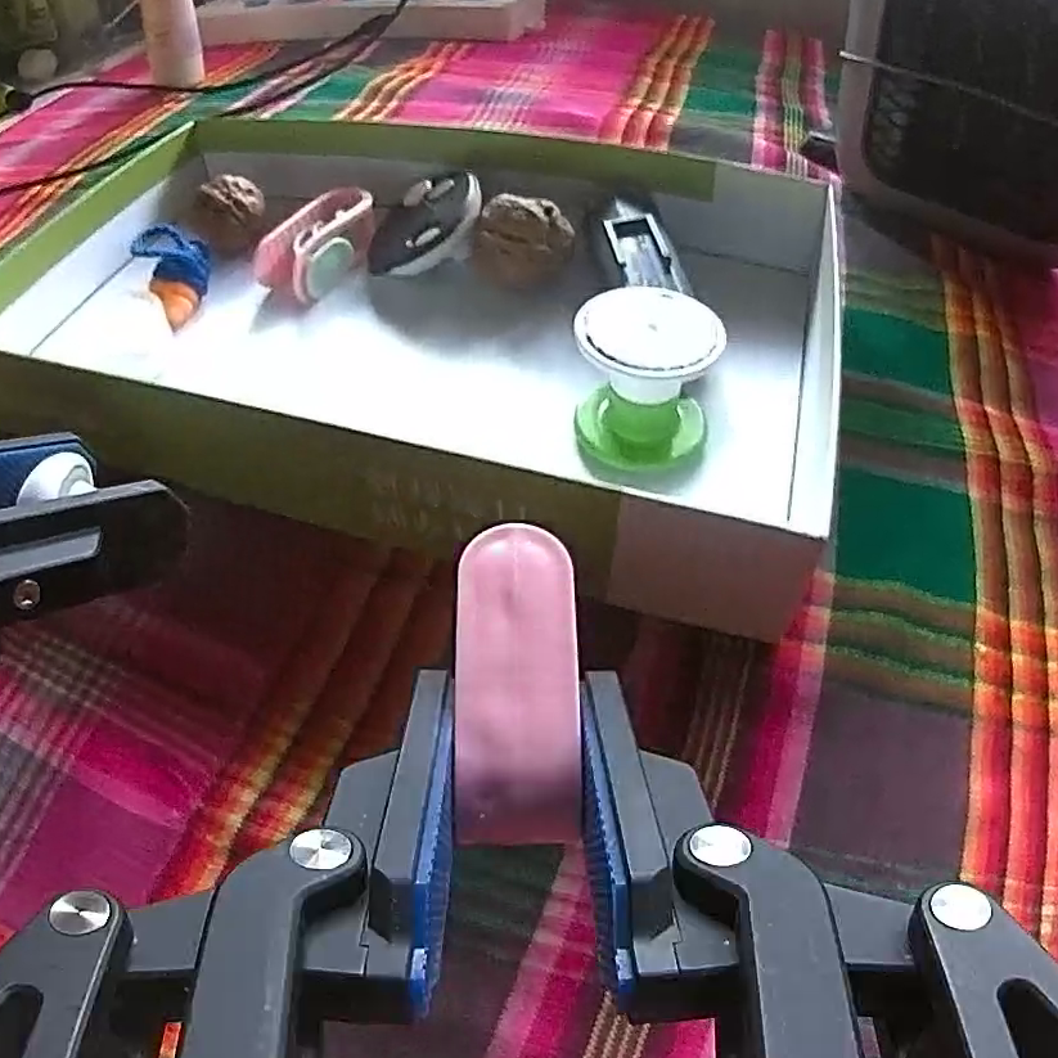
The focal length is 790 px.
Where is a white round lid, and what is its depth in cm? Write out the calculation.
Position in the image: (638, 328)
Edges: (573, 325), (725, 341)
Size in the image = √((725 − 573)² + (341 − 325)²) = 153 px
Real size ≈ 3.5 cm
Distance = focal length × real size / size in the image = 790 × 3.5 / 153 = 18.1 cm
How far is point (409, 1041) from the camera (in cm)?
10.9
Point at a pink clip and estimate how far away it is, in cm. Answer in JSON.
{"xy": [316, 247], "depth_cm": 23.3}
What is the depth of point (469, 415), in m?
0.204
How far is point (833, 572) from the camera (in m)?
0.169
